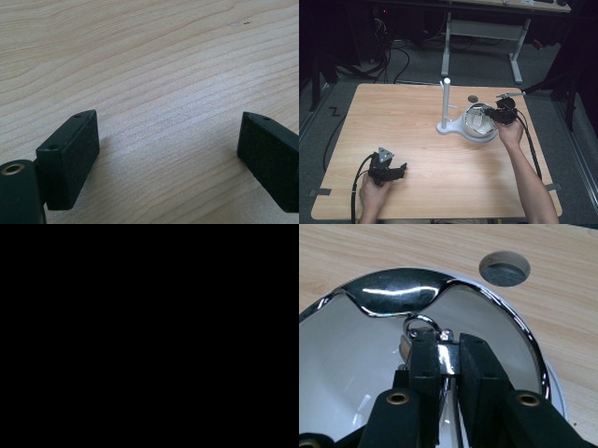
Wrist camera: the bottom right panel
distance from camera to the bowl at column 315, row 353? Approx. 0.142 metres
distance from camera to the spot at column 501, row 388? Approx. 0.079 metres
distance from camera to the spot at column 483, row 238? Approx. 0.308 metres
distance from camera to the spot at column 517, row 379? Approx. 0.121 metres
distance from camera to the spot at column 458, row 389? Approx. 0.105 metres
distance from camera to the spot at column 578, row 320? Approx. 0.244 metres
